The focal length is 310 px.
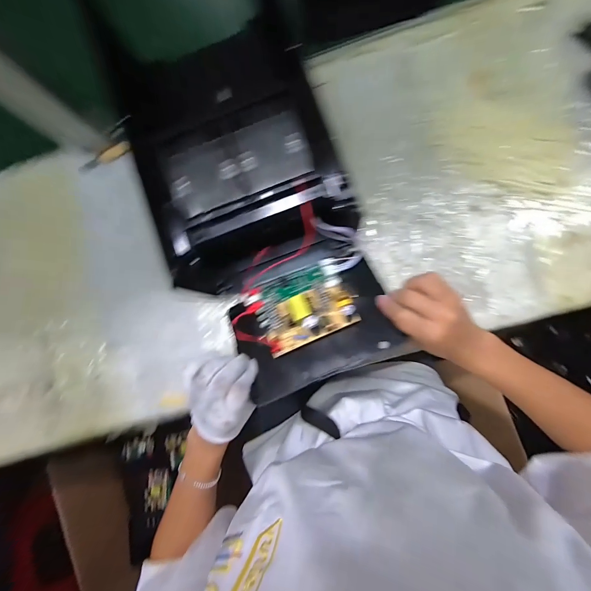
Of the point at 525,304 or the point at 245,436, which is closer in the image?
the point at 525,304

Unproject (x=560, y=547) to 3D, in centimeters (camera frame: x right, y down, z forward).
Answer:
(16.9, 16.1, 18.3)

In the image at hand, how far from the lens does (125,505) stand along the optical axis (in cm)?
89.6

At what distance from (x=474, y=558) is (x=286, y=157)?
359 millimetres

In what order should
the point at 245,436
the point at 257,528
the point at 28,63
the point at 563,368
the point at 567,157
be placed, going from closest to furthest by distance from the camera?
1. the point at 257,528
2. the point at 28,63
3. the point at 567,157
4. the point at 245,436
5. the point at 563,368

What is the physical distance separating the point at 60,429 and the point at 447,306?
0.527 m

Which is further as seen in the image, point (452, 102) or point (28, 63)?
point (452, 102)

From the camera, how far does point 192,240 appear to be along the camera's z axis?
1.068ft

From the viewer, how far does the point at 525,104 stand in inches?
15.31

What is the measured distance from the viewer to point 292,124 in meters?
0.317

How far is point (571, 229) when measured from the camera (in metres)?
0.368

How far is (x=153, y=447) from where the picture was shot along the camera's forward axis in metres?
0.942

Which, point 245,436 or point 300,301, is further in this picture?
point 245,436

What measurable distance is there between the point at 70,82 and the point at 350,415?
0.558 meters

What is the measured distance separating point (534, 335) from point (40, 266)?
3.297ft

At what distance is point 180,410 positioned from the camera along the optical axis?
429 millimetres

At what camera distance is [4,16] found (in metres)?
0.304

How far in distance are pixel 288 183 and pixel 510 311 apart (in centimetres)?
31.0

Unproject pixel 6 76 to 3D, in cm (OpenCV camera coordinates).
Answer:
(-29.9, -22.6, 33.5)

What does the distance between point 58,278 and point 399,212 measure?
576mm

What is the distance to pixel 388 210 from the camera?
0.408 metres

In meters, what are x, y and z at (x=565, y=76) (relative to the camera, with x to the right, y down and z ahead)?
(0.335, -0.269, 0.380)

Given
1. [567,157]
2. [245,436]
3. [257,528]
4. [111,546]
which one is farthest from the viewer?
[111,546]
